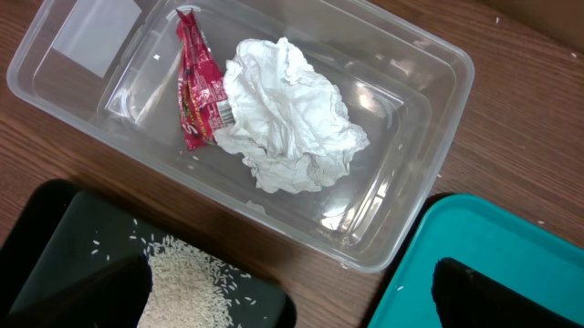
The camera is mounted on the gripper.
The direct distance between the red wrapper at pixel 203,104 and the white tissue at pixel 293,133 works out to 9.5 cm.
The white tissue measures 11.5 cm across.
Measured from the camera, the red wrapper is 29.7 cm away.
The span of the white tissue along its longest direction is 16.4 cm.
